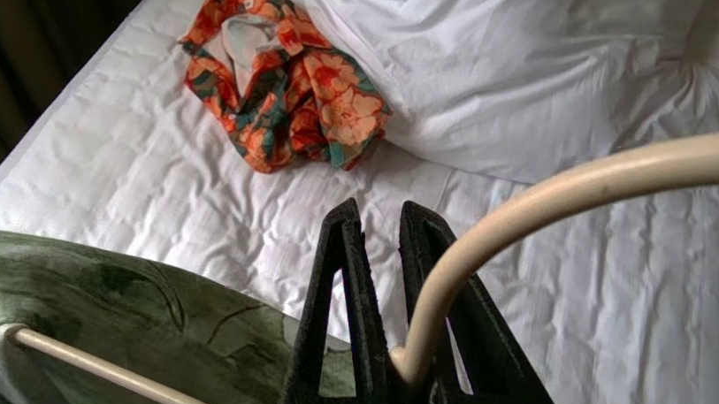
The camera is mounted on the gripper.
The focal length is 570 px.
<question>Work out how far the spot at x=332, y=87 is from the camera's viewpoint. Answer in inches. A rough figure will do.</question>
<answer>35</answer>
<question>What's the distance from my viewpoint to the spot at x=209, y=223? Answer in inches. A rough figure will do.</question>
<answer>34</answer>
<question>Who's closer to the camera, the spot at x=467, y=168 or the spot at x=576, y=313?</question>
<answer>spot at x=576, y=313</answer>
<question>From where this photo was taken, how far away is the spot at x=504, y=82? Answer in inches. A rough figure will do.</question>
<answer>34</answer>
<question>depth from camera for the spot at x=590, y=87
Answer in inches. A rough figure will do.</question>
<answer>33</answer>
<question>At what distance from the camera does the spot at x=309, y=33 appear? Answer in inches. A rough figure will do.</question>
<answer>38</answer>
<question>Compute the norm of the vector from the spot at x=590, y=87 to the spot at x=332, y=87. Answer in inches. A rough figure will do.</question>
<answer>15</answer>
